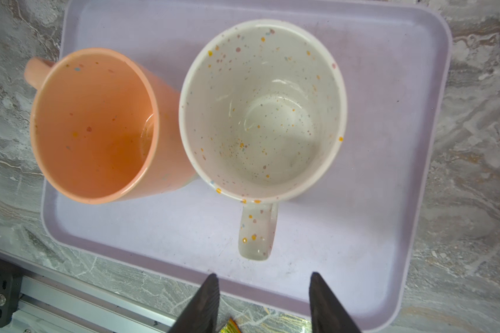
how far left or right do the fingers have to go to be in line with the peach mug at (107, 144) -> About 13.5 cm left.
State the up/down offset of the speckled white cup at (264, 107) from the gripper's pointing line in the gripper's frame. -> Move 5.6 cm up.
How far to go forward till I'm level with the speckled white cup? -> 13.5 cm along the approach axis.
What lateral correction lines the TCP up with the speckled white cup? -> Just about 0.1 cm right.
Determine if the end effector, advanced 4 cm along its pointing direction, would still be short of the peach mug at (107, 144). -> Yes.
